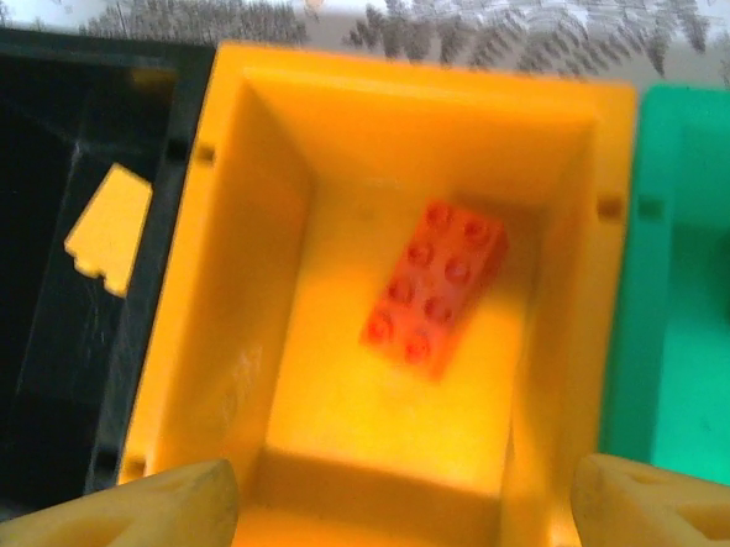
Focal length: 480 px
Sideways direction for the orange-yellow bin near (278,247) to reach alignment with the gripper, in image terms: right.
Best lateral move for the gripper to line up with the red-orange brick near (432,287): right.
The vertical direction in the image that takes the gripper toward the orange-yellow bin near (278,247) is up.
